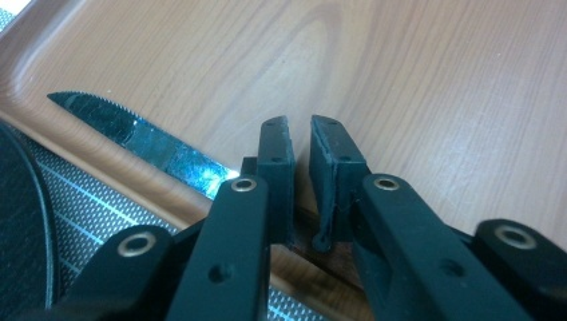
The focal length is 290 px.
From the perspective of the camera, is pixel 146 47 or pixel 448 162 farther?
pixel 146 47

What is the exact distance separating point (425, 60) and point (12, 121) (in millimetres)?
179

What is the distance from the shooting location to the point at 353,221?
82 millimetres

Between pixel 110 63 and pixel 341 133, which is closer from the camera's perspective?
pixel 341 133

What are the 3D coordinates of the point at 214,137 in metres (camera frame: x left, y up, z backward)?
(0.028, 0.010, -0.119)

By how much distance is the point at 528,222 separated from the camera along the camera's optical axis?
0.095m

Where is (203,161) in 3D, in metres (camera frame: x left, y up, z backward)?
(0.032, 0.000, -0.116)

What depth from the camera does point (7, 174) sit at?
10.8 cm

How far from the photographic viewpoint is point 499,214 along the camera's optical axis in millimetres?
96

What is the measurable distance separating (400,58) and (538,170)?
0.212ft

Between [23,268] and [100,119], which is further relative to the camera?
[100,119]

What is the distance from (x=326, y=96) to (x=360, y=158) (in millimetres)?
46

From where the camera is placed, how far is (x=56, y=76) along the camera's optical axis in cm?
14.2

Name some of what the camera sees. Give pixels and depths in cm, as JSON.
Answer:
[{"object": "knife", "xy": [143, 137], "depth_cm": 12.3}]

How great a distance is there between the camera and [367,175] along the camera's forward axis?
79 millimetres

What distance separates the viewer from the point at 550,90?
0.357 feet

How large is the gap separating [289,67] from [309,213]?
65 millimetres

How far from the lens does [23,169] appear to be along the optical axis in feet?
0.347
